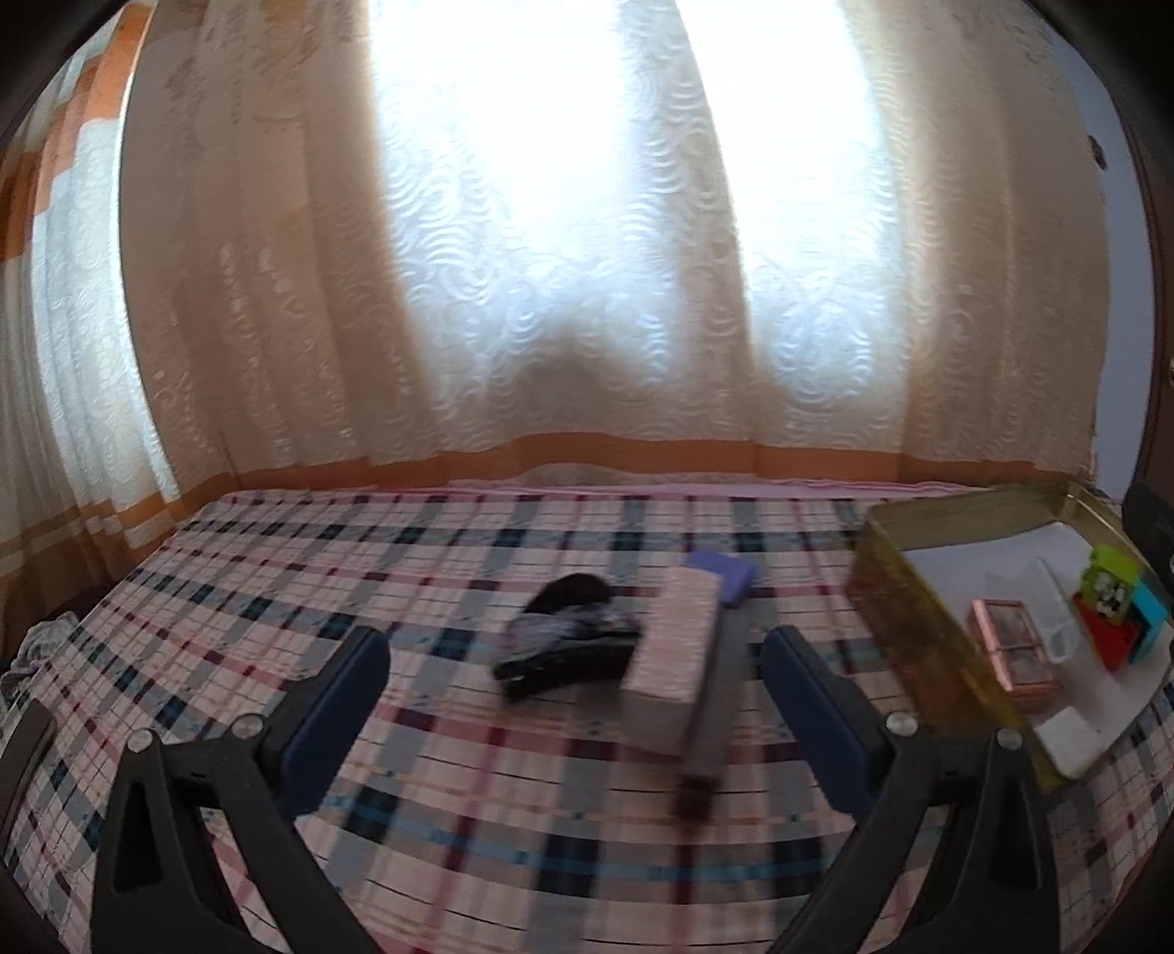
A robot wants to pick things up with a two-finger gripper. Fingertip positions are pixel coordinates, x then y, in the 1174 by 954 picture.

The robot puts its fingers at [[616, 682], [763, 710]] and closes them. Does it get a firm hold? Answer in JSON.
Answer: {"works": true}

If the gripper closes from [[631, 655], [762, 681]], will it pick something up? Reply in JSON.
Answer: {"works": true}

